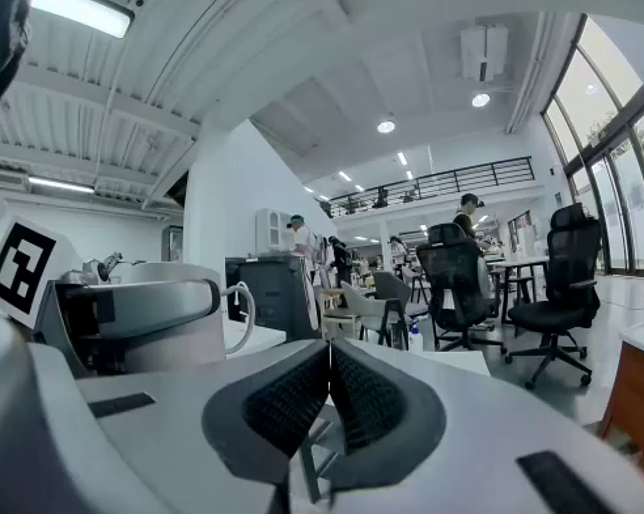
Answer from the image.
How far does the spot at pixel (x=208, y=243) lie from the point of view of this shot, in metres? 1.574
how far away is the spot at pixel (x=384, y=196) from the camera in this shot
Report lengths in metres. 6.517
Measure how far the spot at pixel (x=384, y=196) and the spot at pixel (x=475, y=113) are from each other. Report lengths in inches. 160.6
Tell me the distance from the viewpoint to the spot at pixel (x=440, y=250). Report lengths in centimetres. 134.0
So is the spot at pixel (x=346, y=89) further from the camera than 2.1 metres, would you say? yes
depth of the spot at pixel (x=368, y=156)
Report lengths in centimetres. 643.6
